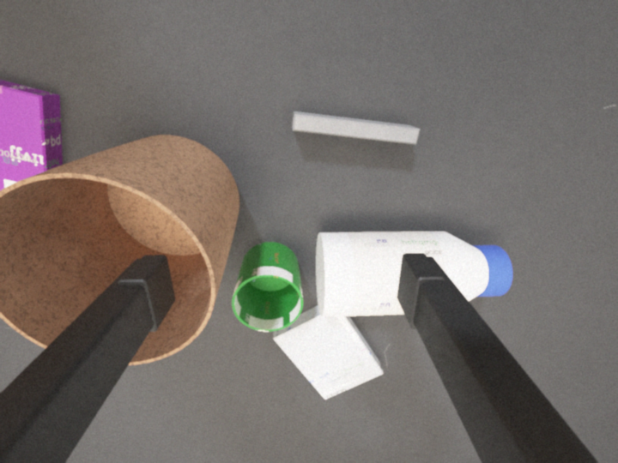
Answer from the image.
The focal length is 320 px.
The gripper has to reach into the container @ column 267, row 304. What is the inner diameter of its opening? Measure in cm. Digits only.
4
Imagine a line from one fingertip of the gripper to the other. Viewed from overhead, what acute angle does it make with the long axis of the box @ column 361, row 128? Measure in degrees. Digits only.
7
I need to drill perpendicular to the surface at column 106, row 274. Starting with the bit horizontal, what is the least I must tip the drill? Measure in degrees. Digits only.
1
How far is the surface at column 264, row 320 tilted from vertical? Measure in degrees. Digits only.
1
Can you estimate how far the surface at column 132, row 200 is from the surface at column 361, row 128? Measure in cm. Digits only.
13
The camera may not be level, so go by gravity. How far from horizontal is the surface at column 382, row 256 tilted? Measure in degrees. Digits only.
53
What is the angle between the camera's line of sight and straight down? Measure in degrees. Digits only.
26
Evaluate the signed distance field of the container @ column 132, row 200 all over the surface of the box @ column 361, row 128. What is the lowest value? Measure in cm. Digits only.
4
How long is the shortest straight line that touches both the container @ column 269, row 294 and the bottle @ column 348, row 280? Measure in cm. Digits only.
1
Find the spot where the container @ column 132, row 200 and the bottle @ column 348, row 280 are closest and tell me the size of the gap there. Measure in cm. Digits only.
5
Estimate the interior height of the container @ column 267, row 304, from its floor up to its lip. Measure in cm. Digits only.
4
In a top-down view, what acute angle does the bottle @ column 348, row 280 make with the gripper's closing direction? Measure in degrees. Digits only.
1
